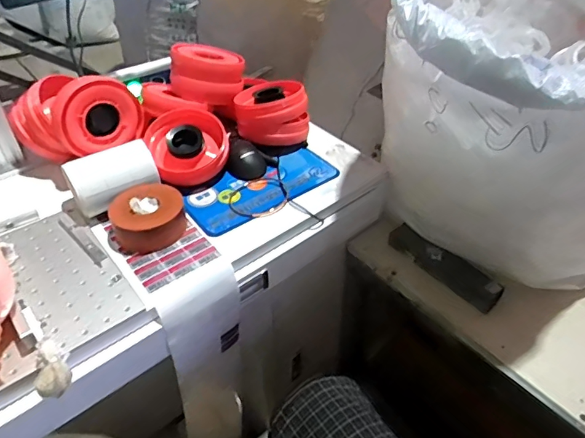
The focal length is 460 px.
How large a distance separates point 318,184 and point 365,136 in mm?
467

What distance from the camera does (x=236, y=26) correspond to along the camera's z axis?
1669mm

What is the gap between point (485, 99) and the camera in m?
0.51

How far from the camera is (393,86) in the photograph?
656mm

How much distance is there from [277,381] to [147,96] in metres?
0.60

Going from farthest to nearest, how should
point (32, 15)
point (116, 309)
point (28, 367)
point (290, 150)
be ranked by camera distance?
point (32, 15), point (290, 150), point (116, 309), point (28, 367)

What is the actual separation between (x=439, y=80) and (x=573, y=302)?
47.6 cm

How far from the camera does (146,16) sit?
2071mm

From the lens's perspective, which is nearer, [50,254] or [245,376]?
[50,254]

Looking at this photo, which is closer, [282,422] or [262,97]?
[282,422]

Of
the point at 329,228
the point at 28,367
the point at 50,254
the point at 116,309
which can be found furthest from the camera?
the point at 329,228

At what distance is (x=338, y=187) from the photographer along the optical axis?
30.03 inches

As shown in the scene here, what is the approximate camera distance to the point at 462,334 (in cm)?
70.1

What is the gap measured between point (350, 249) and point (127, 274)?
380mm

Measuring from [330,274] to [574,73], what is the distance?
1.607ft

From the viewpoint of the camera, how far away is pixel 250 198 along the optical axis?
0.73m

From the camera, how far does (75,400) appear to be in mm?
544

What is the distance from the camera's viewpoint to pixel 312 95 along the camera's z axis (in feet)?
5.23

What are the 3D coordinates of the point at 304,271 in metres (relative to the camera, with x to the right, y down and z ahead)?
(0.020, 0.086, 0.763)

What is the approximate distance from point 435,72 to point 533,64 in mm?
110

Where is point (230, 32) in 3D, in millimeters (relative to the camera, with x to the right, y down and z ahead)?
(-236, -710, 1701)

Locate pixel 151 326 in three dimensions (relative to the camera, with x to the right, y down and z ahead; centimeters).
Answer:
(-17.2, 13.0, 58.3)

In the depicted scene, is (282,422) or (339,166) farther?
(339,166)
